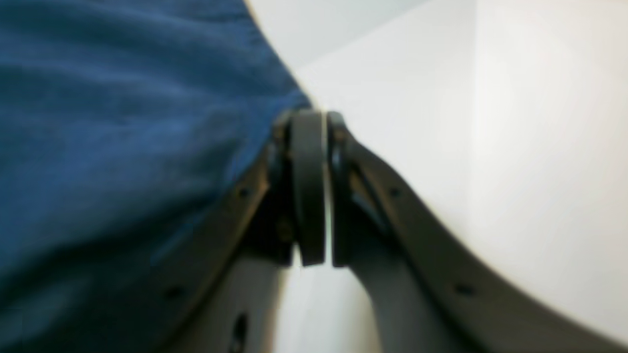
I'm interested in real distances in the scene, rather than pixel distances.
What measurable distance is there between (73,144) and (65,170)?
0.011 m

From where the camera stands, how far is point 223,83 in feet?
0.498

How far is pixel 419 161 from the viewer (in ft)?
0.545

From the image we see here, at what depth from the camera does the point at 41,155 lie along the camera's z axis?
128 mm

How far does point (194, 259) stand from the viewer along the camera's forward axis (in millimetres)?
66

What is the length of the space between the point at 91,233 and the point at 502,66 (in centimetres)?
20.8

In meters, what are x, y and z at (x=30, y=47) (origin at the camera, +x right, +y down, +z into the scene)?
(-0.111, -0.050, 0.143)

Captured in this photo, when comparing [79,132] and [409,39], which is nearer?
[79,132]

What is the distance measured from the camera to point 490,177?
0.556 ft

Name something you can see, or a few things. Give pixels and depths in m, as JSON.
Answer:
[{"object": "t-shirt", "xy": [61, 91], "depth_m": 0.138}]

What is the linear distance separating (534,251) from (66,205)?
0.600 ft

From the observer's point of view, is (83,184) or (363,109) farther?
(363,109)

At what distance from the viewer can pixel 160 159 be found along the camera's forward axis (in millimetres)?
130

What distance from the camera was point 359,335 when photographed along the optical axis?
0.135 meters

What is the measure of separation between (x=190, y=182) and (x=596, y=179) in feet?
0.629

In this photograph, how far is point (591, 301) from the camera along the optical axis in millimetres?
155

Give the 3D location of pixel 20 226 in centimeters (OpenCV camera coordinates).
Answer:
(-9.3, 1.6, 11.7)
